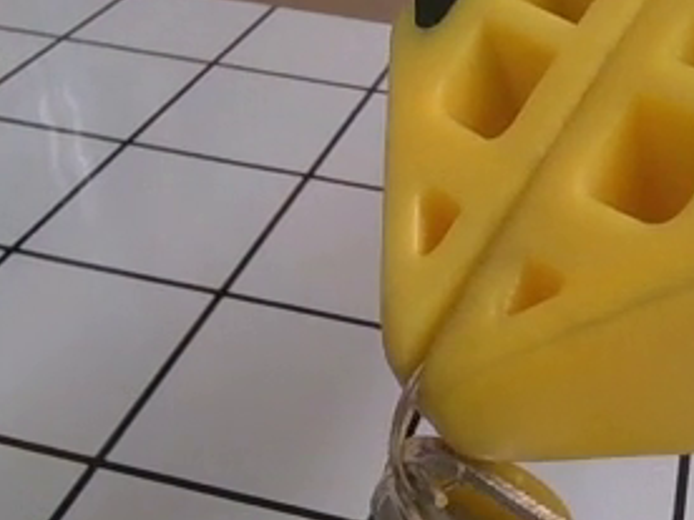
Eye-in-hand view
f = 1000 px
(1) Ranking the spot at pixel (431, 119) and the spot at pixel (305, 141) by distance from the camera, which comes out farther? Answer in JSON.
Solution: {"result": "spot at pixel (305, 141)"}
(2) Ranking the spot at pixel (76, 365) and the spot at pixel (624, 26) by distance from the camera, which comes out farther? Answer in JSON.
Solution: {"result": "spot at pixel (76, 365)"}
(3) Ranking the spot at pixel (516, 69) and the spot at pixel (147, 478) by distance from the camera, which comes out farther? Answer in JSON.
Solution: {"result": "spot at pixel (147, 478)"}
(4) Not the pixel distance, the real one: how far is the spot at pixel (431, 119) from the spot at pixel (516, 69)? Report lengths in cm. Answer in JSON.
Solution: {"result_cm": 1.0}
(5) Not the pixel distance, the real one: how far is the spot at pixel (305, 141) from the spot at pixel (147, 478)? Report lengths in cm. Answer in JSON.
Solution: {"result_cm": 23.6}
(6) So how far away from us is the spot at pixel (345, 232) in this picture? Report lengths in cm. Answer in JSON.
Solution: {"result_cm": 47.1}
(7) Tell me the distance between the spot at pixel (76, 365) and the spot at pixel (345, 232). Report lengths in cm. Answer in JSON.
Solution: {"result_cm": 13.6}
